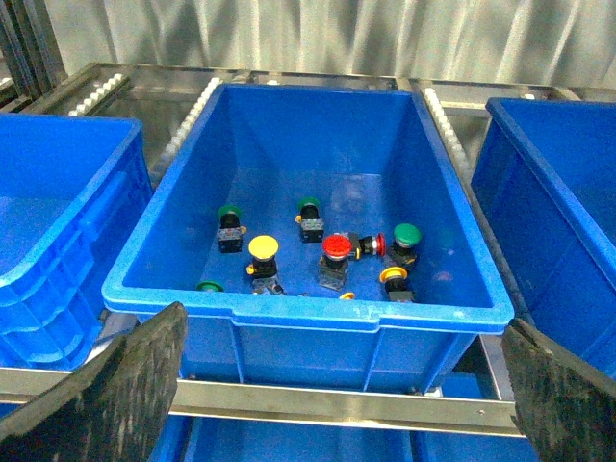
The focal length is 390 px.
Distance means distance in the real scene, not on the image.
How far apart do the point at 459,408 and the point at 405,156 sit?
0.413 m

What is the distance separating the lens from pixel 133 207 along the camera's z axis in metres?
0.542

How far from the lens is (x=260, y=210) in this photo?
0.688m

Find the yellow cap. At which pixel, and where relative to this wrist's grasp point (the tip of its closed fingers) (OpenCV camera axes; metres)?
(262,248), offset (-0.070, -0.005, 0.416)

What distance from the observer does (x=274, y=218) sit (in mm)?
670

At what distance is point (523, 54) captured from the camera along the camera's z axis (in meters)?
0.985

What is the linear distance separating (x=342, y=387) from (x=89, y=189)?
0.368m

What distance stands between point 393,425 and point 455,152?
1.703 ft

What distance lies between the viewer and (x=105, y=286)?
0.329 metres

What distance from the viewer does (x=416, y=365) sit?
0.396m

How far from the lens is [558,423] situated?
3.19 inches

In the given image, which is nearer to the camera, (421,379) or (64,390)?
(64,390)

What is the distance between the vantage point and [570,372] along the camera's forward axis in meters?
0.077

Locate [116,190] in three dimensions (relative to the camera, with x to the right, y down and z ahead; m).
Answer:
(-0.242, -0.059, 0.485)

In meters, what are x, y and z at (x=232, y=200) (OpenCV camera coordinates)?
(-0.138, -0.066, 0.708)

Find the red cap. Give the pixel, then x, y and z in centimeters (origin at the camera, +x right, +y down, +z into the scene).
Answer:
(336, 247), at (3.8, 1.5, 51.6)

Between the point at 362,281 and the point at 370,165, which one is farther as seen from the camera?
the point at 370,165

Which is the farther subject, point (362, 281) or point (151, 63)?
point (151, 63)

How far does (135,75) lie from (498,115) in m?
0.882
